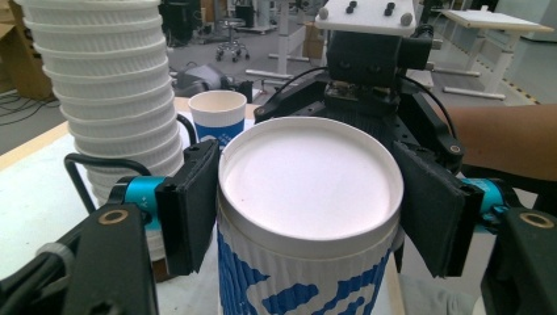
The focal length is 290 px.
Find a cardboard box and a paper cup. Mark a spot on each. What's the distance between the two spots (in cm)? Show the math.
Cardboard box: pixel (20, 55), depth ≈ 195.5 cm
Paper cup: pixel (310, 177), depth ≈ 9.3 cm
Difference in the image plane ≈ 192.7 cm
Depth difference = 195.5 − 9.3 = 186.2 cm
Total distance = √(difference in the image plane² + depth difference²) = √(192.7² + 186.2²) = 268.0 cm
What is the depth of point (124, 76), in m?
0.18
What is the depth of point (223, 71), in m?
2.88
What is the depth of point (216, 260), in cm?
28.3
